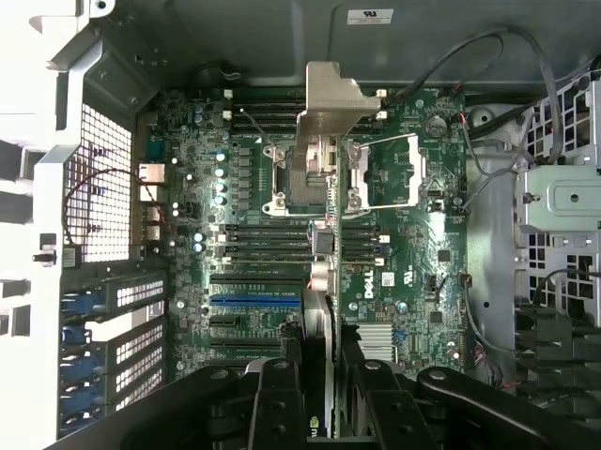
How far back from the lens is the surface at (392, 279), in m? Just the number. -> 0.349
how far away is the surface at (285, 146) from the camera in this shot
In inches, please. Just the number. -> 14.1
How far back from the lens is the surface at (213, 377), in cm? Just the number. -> 10.0
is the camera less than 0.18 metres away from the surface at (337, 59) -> No
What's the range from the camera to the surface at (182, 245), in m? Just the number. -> 0.358
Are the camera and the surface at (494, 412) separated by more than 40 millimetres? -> Yes
